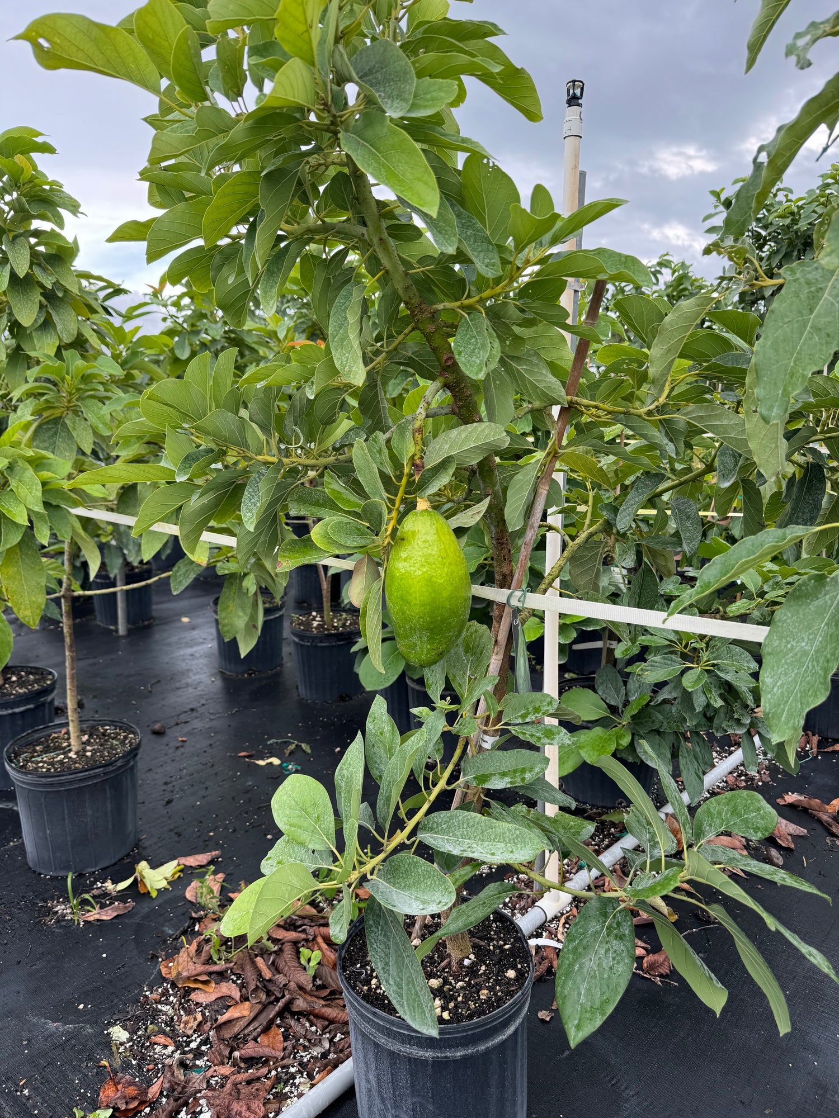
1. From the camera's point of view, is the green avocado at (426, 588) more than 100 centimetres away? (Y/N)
N
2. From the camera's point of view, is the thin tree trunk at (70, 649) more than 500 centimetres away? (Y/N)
N
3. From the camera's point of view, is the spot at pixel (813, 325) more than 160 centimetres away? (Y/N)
N
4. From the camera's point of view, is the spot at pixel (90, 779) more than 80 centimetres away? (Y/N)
Y
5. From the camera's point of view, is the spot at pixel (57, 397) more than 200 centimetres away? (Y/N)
N
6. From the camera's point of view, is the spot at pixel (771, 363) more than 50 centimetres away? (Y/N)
Y
